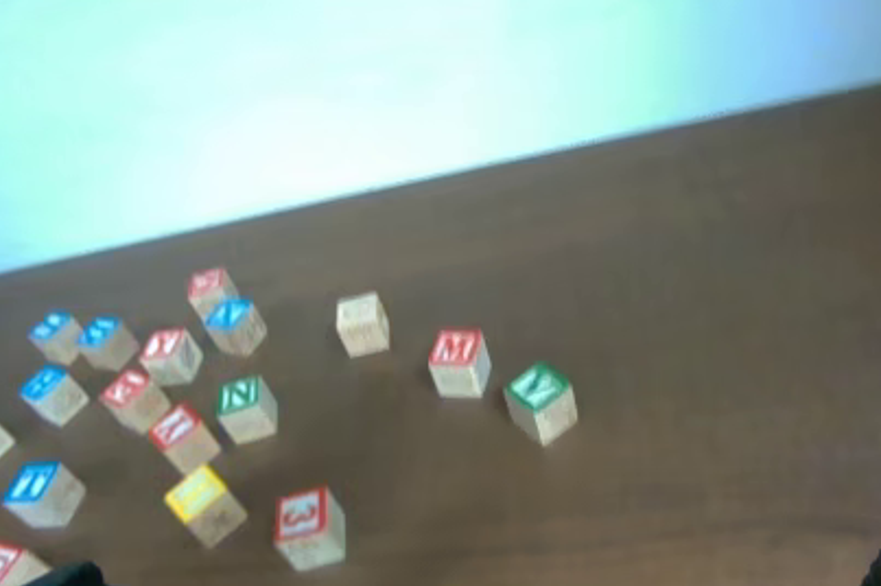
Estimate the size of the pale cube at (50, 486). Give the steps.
Physical size ≈ 4.4 cm
Opposite edges: (24, 522), (65, 468)
Size in pixels = √((65 - 24)² + (522 - 468)²) = 68 px
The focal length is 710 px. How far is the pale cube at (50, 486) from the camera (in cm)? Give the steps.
Distance = focal length × physical size / size in pixels = 710 × 4.4 / 68 = 45.9 cm
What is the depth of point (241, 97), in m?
0.634
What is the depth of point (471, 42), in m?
0.602
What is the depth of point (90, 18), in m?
0.587
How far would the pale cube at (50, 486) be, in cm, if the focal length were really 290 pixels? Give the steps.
Distance = focal length × physical size / size in pixels = 290 × 4.4 / 68 = 18.8 cm
